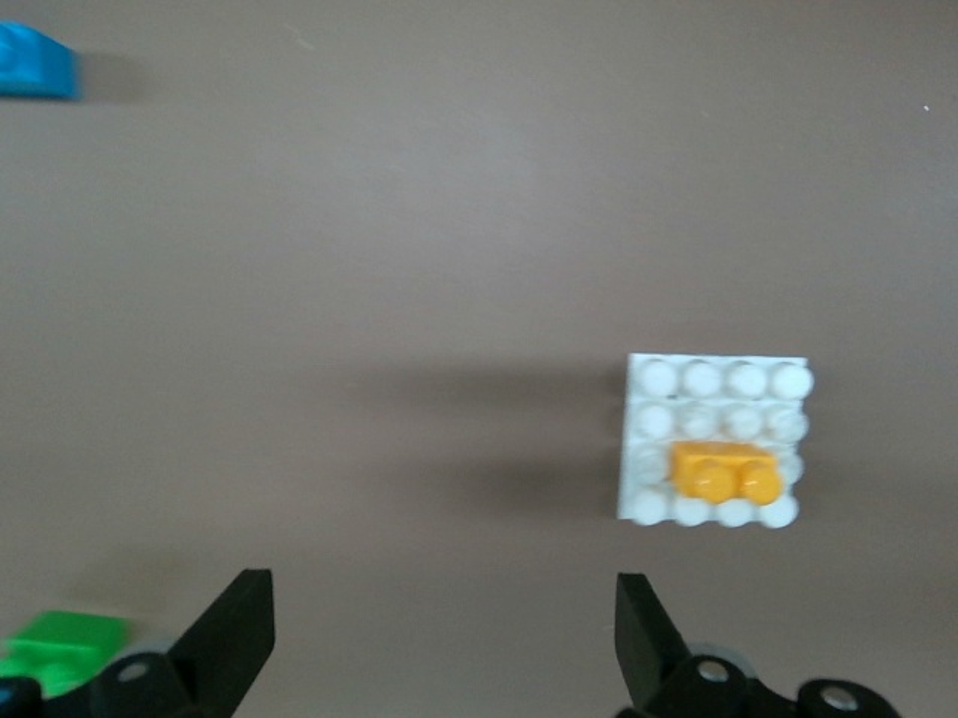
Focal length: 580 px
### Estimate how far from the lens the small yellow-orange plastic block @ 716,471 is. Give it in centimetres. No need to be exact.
Depth: 39 cm.

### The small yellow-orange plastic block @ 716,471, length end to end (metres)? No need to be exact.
About 0.07 m.

